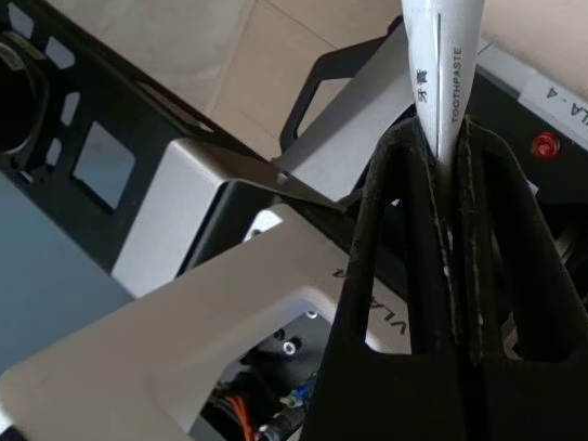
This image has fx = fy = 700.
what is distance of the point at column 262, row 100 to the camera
approx. 1273 millimetres
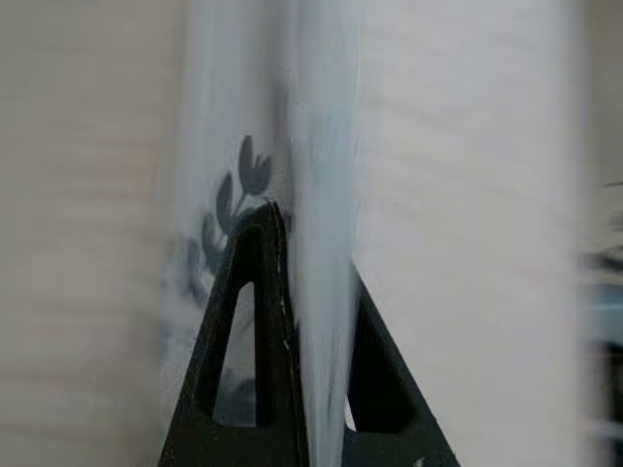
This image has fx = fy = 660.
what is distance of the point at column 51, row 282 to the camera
approx. 173 millimetres
